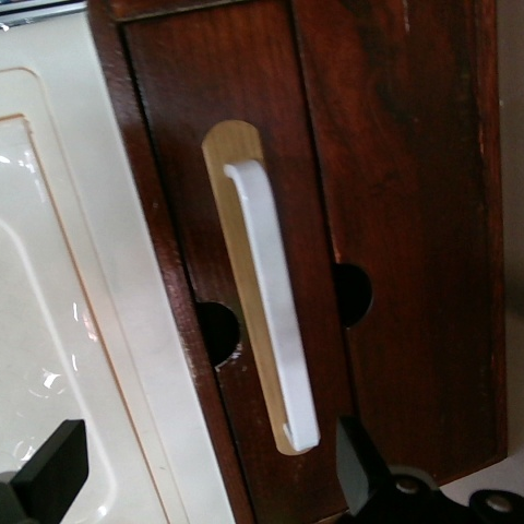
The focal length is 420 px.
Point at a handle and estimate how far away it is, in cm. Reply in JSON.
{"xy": [270, 318], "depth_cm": 20.8}
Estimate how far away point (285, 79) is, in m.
0.208
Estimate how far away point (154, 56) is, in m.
0.194
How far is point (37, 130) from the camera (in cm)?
19.3
